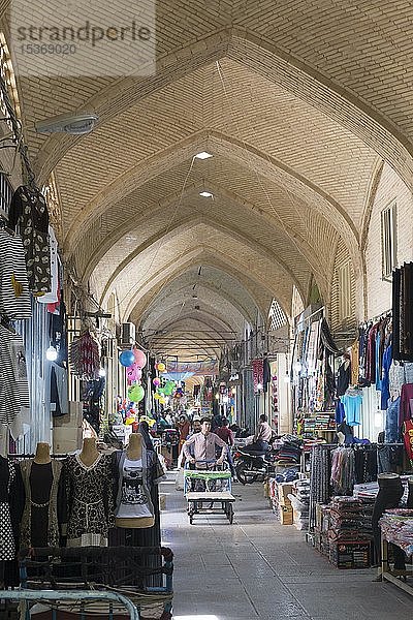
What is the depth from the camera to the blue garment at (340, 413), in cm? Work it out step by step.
Opposite edges: (339, 399), (340, 423)
Actual span parallel to the image plane ≈ 39.2 cm
Apparent span = √((340 - 339)² + (423 - 399)²) = 24 px
Focal length ≈ 990 px
Depth = focal length × actual span / apparent span = 990 × 39.2 / 24 = 1617.0 cm
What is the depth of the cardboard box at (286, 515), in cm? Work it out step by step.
Opposite edges: (286, 506), (286, 525)
Actual span parallel to the image plane ≈ 23.7 cm
Apparent span = 525 - 506 = 19 px
Depth = focal length × actual span / apparent span = 990 × 23.7 / 19 = 1234.9 cm
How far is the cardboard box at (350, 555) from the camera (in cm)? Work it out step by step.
Opposite edges: (329, 555), (371, 555)
Actual span parallel to the image plane ≈ 38.6 cm
Apparent span = 371 - 329 = 42 px
Depth = focal length × actual span / apparent span = 990 × 38.6 / 42 = 909.9 cm
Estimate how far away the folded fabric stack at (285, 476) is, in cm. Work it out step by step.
Opposite edges: (274, 478), (299, 473)
Actual span parallel to the image plane ≈ 34.1 cm
Apparent span = √((299 - 274)² + (478 - 473)²) = 25 px
Depth = focal length × actual span / apparent span = 990 × 34.1 / 25 = 1350.4 cm
